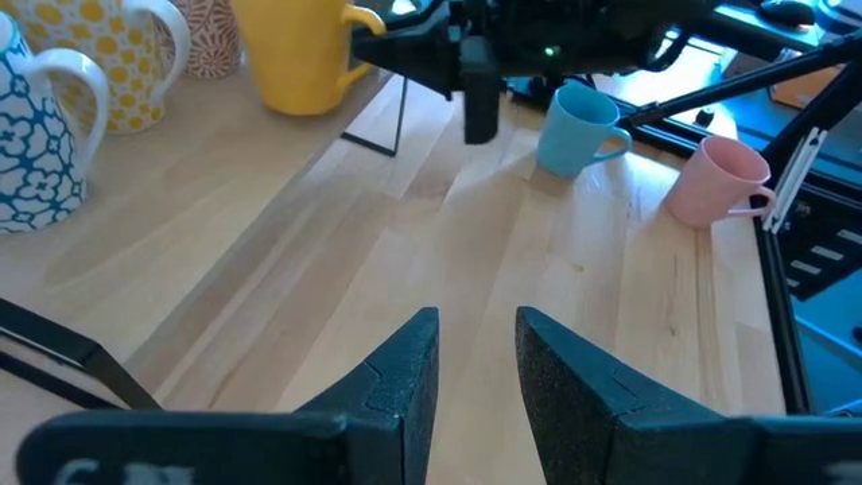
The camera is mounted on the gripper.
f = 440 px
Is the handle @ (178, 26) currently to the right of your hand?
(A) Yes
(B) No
(B)

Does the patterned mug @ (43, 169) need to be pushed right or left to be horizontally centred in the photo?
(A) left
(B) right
(B)

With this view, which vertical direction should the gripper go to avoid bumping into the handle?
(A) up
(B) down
(B)

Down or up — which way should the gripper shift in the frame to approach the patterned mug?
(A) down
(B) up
(B)

